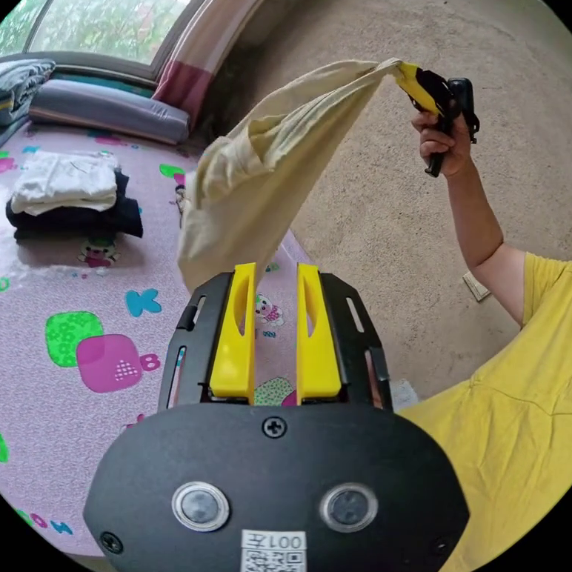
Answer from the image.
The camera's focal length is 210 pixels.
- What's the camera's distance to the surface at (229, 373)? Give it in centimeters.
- about 6.8 cm
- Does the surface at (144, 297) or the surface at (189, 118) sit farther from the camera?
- the surface at (189, 118)
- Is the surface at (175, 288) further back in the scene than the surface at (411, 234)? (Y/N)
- N
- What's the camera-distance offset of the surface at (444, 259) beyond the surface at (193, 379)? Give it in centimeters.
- about 56.3 cm
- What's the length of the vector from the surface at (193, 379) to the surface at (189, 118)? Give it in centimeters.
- about 166.7 cm
